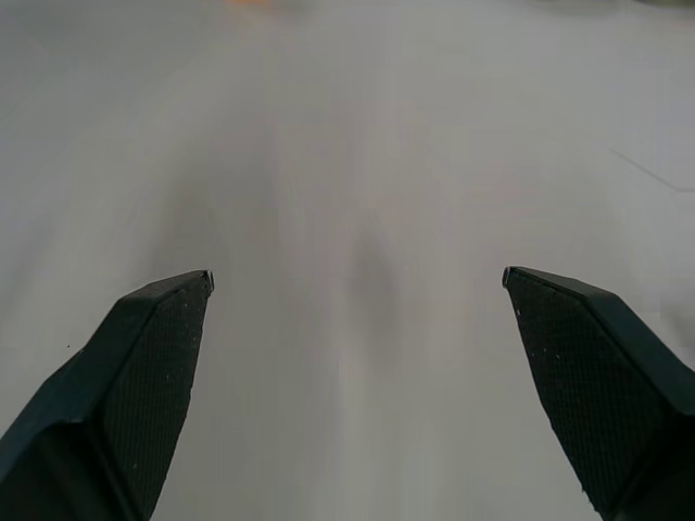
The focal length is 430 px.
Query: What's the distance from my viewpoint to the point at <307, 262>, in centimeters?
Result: 20.4 centimeters.
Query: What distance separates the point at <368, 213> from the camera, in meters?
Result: 0.228 meters.
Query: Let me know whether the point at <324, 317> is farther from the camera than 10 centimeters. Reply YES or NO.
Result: YES.
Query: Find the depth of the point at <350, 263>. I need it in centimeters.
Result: 20.7 centimeters.
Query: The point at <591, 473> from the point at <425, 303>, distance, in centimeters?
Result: 12.8 centimeters.
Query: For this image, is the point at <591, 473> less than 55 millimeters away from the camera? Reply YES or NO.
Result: NO.
